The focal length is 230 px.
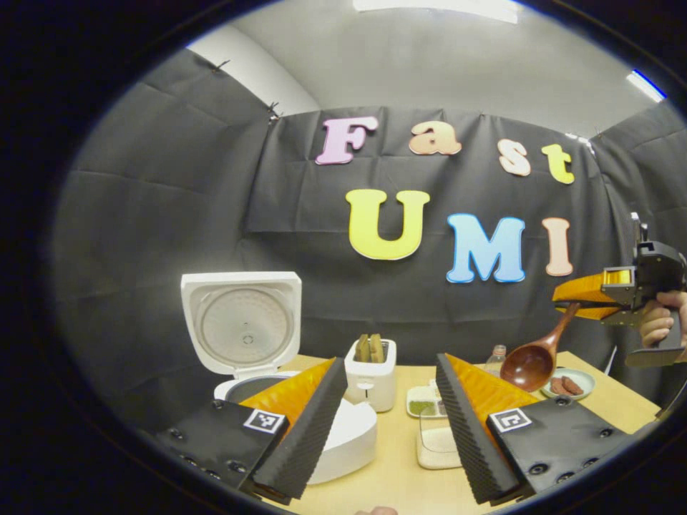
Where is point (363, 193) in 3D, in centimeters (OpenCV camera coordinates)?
(8.0, -32.6, 98.6)

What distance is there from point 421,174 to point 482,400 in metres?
1.053

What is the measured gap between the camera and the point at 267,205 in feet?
3.557

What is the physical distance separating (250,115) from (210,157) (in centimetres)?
42.3

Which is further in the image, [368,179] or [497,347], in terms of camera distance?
[368,179]

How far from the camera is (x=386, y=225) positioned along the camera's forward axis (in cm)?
96.6

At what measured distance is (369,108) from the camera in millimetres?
1041

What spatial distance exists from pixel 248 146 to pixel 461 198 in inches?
44.61

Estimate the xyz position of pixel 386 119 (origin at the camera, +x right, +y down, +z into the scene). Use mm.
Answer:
(191, -854, 1011)

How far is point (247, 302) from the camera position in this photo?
0.441 metres

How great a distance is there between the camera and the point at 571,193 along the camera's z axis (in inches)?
28.11

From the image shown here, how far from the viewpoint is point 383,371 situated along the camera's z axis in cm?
51.7

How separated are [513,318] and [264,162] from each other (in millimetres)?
1548

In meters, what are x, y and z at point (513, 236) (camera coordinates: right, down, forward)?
(0.750, -0.114, 0.811)

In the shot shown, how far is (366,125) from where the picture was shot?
3.384 ft

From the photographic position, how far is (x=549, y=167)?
2.484 feet

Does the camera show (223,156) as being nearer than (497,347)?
No

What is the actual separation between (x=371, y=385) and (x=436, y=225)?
75.1 centimetres

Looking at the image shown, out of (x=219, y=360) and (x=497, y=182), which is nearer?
(x=219, y=360)

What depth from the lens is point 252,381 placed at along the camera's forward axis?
1.409ft

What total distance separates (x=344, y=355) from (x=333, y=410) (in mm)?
965
